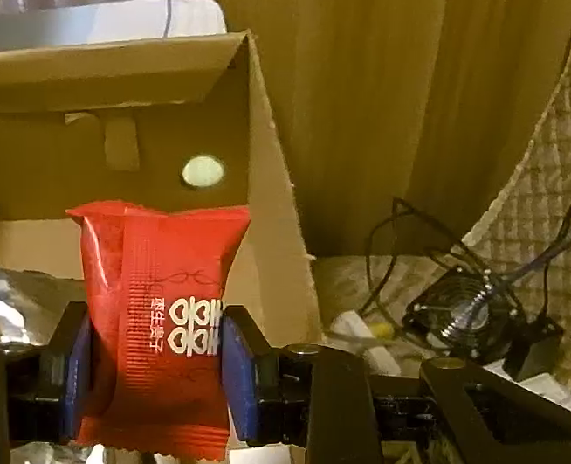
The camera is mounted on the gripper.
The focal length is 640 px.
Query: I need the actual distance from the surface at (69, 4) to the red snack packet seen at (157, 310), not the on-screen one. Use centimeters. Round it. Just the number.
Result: 146
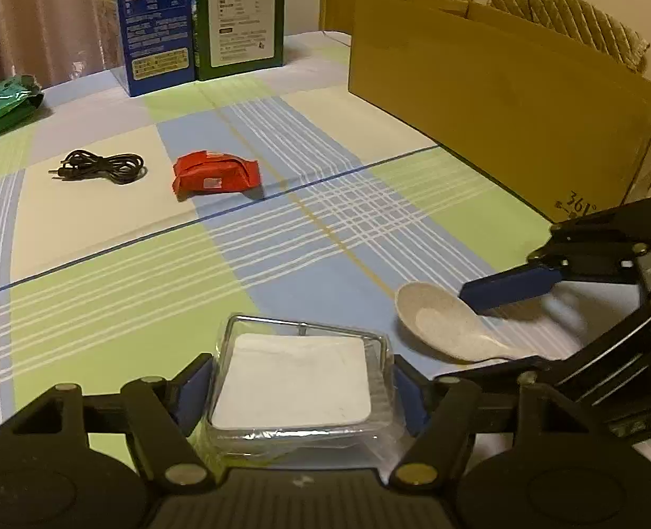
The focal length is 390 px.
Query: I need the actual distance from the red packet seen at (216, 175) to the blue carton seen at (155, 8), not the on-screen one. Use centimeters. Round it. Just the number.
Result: 28
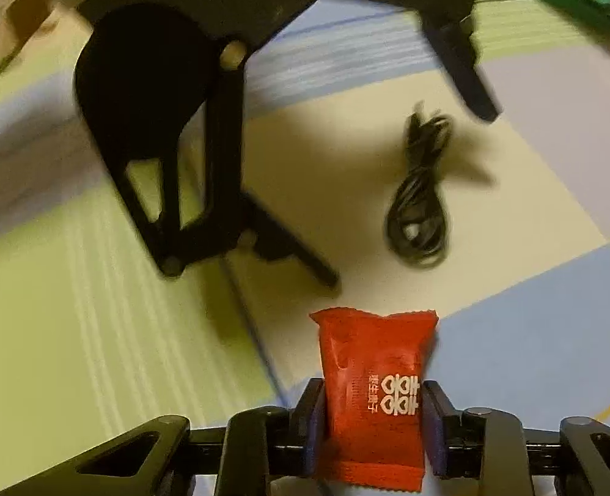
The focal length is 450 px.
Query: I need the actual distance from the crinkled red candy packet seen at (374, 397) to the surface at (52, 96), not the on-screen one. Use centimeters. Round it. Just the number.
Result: 26
